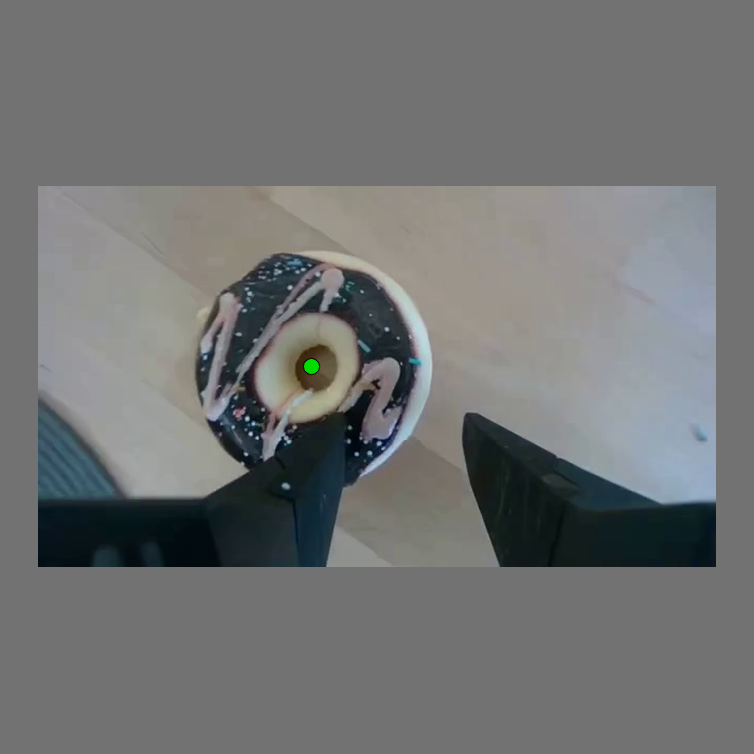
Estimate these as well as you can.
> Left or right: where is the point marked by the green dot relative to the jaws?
To reach the point marked by the green dot, the hand has to go left.
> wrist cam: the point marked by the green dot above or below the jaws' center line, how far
For the arm to point straight at the point marked by the green dot, its up/down shift in the gripper's own frame is 15 millimeters up.
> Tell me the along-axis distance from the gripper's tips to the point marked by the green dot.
Ignoring sideways offset, the point marked by the green dot is ahead of the fingertips along the approach axis by 25 millimeters.
